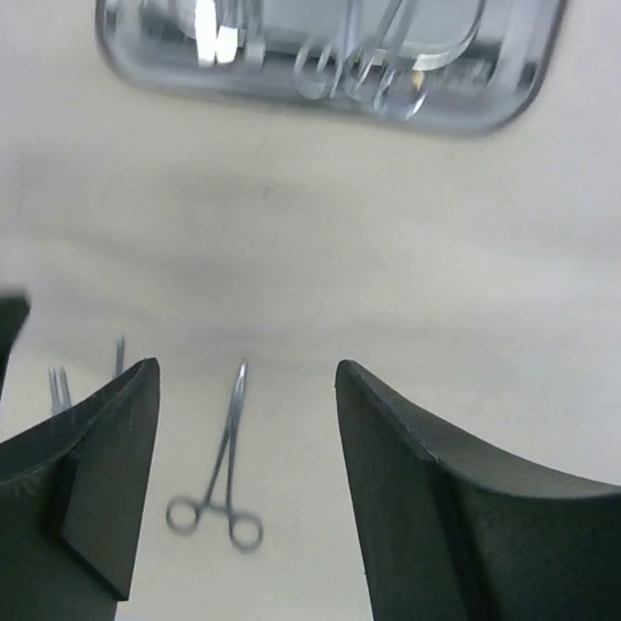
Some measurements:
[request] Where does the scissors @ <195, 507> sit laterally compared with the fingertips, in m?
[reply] left by 0.039 metres
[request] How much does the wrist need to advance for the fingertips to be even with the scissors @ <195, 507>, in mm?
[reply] 49 millimetres
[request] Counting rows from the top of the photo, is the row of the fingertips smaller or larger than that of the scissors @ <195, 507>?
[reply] smaller
